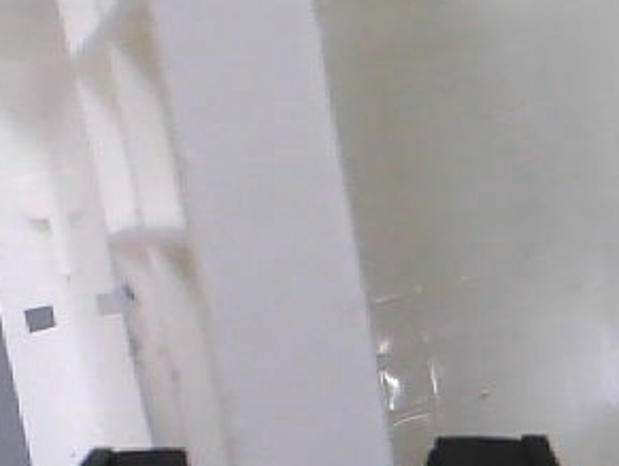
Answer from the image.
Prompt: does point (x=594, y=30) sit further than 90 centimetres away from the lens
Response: No

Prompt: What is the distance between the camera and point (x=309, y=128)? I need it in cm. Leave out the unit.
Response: 8.9

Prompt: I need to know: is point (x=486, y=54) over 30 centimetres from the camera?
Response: Yes

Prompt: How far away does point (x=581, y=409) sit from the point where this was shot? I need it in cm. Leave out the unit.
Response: 37.1

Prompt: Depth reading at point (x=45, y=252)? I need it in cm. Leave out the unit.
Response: 36.5

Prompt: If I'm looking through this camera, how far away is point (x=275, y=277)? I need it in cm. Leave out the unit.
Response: 8.8

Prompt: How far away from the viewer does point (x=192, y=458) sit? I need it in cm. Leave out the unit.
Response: 10.4

